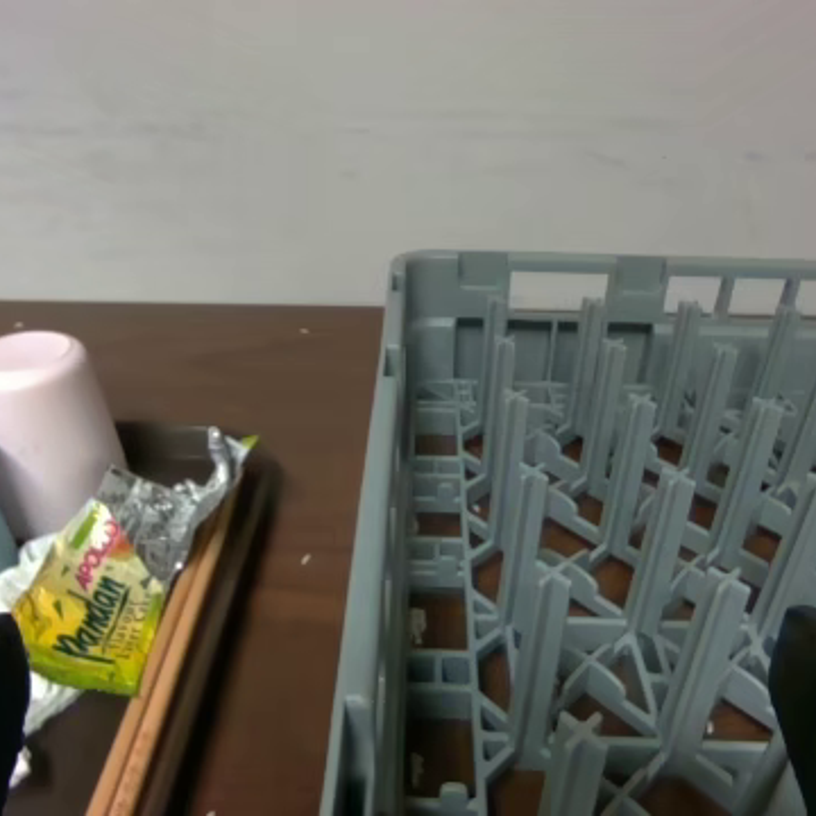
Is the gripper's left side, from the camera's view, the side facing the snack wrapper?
yes
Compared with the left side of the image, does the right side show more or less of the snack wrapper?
less
